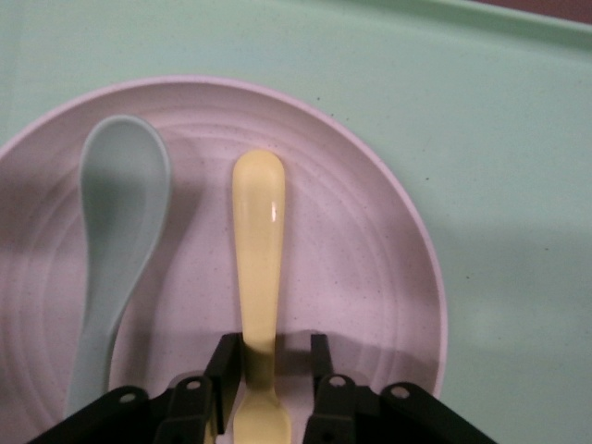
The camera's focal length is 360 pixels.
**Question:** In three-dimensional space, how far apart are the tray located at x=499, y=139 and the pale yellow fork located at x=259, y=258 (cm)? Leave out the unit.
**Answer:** 12.1

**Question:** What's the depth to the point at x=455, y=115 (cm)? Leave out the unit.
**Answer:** 16.1

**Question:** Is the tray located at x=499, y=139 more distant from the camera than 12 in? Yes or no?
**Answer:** no

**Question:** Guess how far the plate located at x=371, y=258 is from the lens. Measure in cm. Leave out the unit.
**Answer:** 15.8

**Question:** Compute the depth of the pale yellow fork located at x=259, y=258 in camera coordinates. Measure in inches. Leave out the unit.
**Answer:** 5.8

